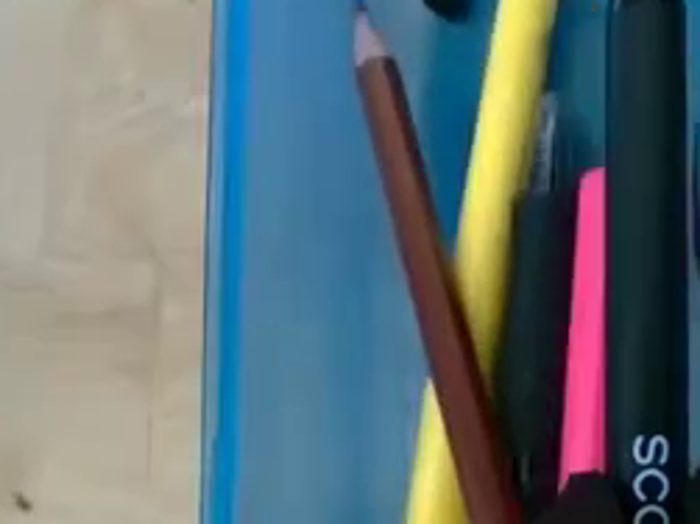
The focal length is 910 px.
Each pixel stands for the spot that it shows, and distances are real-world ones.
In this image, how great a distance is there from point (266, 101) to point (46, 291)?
0.09 m

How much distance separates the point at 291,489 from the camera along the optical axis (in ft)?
0.60

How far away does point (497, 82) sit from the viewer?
14.7cm

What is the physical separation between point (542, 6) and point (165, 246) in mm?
111

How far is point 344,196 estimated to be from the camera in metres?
0.18

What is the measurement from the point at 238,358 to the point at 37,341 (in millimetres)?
81

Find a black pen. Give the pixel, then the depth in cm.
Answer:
[648, 252], 9.8 cm

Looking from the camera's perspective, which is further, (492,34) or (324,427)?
(324,427)

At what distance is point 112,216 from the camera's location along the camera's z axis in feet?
0.78

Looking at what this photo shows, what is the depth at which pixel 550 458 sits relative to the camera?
0.13 m

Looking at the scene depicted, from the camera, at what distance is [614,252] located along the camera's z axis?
3.97 inches

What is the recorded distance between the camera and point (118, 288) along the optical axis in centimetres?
23.3

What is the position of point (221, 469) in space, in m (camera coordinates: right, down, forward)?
(-0.026, 0.044, 0.197)

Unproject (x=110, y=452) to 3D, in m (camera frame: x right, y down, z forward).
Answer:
(-0.055, 0.046, 0.228)

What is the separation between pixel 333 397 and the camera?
0.581ft

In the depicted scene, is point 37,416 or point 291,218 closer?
point 291,218

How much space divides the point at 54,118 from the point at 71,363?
0.217ft
